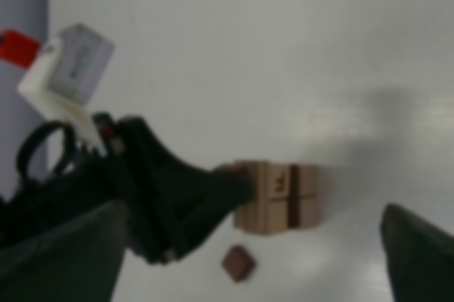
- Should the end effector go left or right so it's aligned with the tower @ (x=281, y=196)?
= right
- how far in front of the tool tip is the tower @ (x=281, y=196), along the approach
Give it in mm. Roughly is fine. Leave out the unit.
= 142
